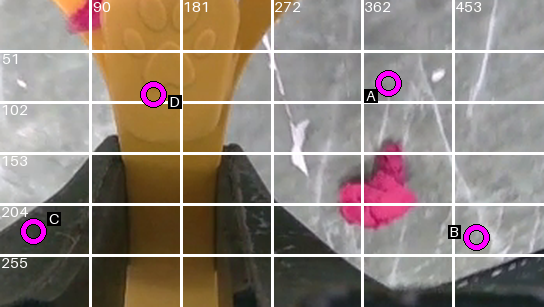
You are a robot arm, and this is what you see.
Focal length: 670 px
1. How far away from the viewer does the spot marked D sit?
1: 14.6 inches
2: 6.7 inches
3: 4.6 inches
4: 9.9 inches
3: 4.6 inches
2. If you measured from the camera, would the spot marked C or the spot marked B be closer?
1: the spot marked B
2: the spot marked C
2: the spot marked C
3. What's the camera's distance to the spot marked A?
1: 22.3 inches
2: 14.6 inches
2: 14.6 inches
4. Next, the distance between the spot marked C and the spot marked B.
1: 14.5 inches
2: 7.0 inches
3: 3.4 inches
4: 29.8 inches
1: 14.5 inches
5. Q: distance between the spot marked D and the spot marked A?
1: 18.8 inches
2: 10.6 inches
2: 10.6 inches
